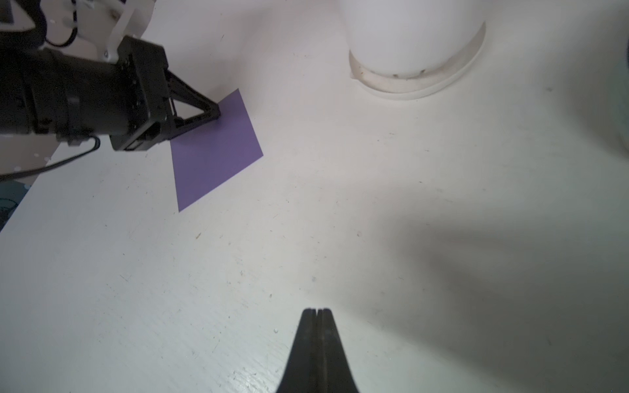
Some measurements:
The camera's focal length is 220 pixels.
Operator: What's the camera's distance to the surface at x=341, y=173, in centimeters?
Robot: 20.4
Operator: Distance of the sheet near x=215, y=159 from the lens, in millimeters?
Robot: 264
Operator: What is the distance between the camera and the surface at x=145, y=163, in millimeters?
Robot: 306
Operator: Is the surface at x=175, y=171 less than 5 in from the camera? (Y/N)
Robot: N.
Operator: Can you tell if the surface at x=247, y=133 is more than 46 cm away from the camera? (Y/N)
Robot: N.
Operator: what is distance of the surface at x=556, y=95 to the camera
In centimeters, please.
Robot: 16.8
